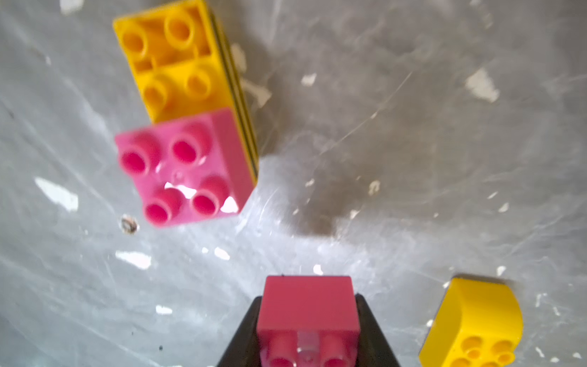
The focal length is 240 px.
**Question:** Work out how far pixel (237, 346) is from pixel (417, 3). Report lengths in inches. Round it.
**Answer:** 5 inches

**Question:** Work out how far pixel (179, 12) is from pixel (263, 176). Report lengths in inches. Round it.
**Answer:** 3 inches

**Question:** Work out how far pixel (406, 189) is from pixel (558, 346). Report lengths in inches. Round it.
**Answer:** 6 inches

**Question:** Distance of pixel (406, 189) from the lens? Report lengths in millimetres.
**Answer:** 115 millimetres

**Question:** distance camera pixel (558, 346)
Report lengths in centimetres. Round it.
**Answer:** 15 centimetres

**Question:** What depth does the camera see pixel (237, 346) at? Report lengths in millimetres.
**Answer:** 72 millimetres

